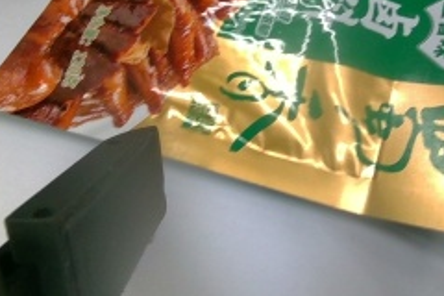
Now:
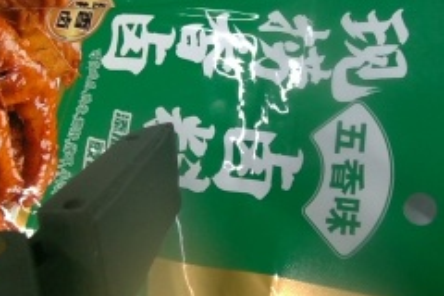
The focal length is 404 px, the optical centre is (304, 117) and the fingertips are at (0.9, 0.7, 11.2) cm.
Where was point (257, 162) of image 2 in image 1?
[388, 18]
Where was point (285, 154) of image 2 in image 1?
[407, 16]
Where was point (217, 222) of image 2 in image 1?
[360, 45]
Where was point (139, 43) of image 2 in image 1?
out of view
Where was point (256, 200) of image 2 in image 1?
[386, 39]
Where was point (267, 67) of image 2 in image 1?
out of view
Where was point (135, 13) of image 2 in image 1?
out of view
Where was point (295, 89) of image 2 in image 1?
out of view
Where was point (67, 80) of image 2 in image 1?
out of view
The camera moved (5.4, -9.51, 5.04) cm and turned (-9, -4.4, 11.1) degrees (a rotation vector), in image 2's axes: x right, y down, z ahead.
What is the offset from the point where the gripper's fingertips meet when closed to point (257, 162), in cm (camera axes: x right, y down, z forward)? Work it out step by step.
Match in image 1: (388, 18)
Lens distortion: small
With the camera's turn undone = (388, 18) rotated by (9, 4.4, -11.1) degrees = (398, -74)
Disparity in y = -74 - 162 = -236 px
Pixels from centre = -74 - 117 = -191 px
Depth = (focal length · move down - pixels from centre · move ahead) / disparity = (404 · (-9.51) - (-191) · 5.04) / (-236) = (-3842.04 - (-962.64)) / (-236) = -2879.4 / (-236) = 12.2 cm
Right of the camera = (x - centre x) · depth / focal length = (257 - 304) · 12.2 / 404 = -1.4 cm
Down from the camera = (y - centre y) · depth / focal length = (162 - 117) · 12.2 / 404 = 1.4 cm
From the fingertips = (right, down, depth) - fingertips = (-1.4, 1.4, 12.2) - (0.9, 0.7, 11.2) = (-2.3, 0.7, 1.0) cm
Between the fingers? maybe
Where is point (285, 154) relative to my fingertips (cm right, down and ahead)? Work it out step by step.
Match in image 1: (407, 16)
Lens distortion: small
With the camera's turn undone = (407, 16) rotated by (9, 4.4, -11.1) degrees = (418, -81)
Disparity in y = -81 - 154 = -235 px
Pixels from centre = -81 - 117 = -198 px
Depth = (focal length · move down - pixels from centre · move ahead) / disparity = (404 · (-9.51) - (-198) · 5.04) / (-235) = (-3842.04 - (-997.92)) / (-235) = -2844.12 / (-235) = 12.1 cm
Right of the camera = (x - centre x) · depth / focal length = (285 - 304) · 12.1 / 404 = -0.6 cm
Down from the camera = (y - centre y) · depth / focal length = (154 - 117) · 12.1 / 404 = 1.1 cm
From the fingertips = (right, down, depth) - fingertips = (-0.6, 1.1, 12.1) - (0.9, 0.7, 11.2) = (-1.5, 0.4, 0.9) cm
Between the fingers? maybe
